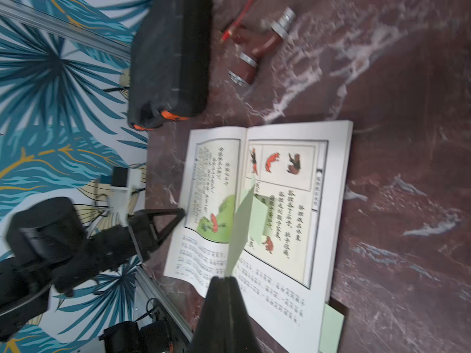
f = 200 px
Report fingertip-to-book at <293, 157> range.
approximately 7.8 in

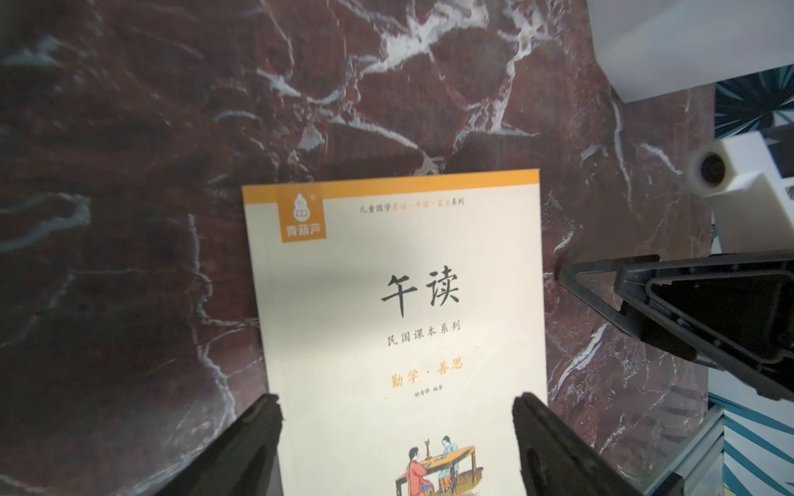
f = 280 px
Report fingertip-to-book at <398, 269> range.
approximately 3.1 in

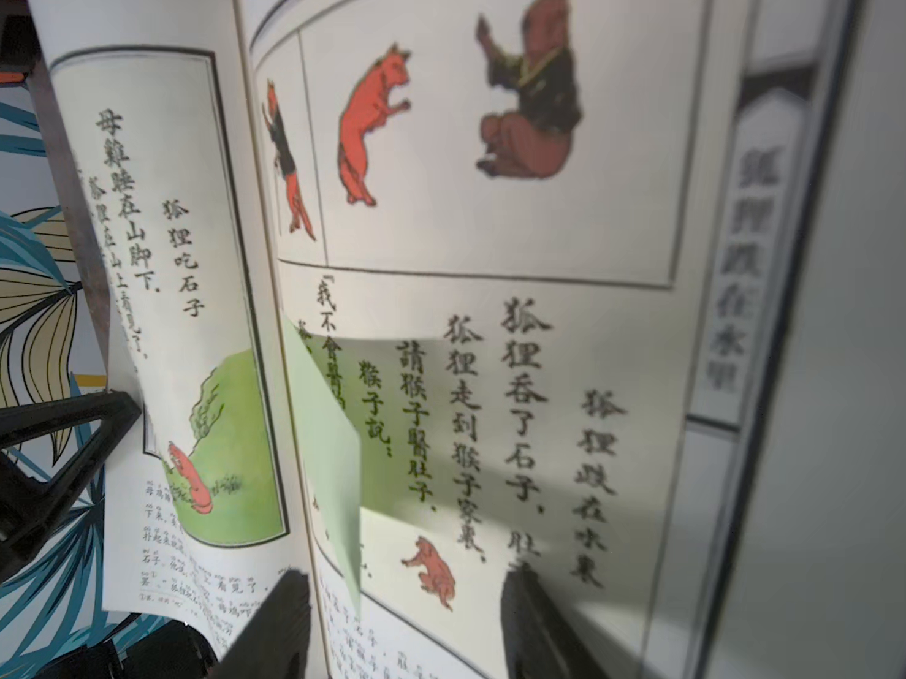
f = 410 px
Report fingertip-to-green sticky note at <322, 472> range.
approximately 1.8 in

